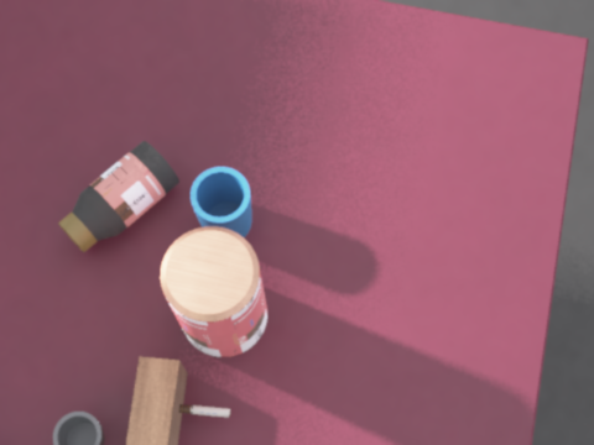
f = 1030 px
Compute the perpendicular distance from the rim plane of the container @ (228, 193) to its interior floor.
0.059 meters.

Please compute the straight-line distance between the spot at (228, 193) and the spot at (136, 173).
0.073 meters.

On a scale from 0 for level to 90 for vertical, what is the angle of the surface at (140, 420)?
0°.

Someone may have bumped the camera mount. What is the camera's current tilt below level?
71°.

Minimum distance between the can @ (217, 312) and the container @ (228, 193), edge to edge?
0.023 meters.

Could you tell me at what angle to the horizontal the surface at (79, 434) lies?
0°.

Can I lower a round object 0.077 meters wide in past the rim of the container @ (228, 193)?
No.

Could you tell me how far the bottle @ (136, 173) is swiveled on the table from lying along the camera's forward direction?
50°.

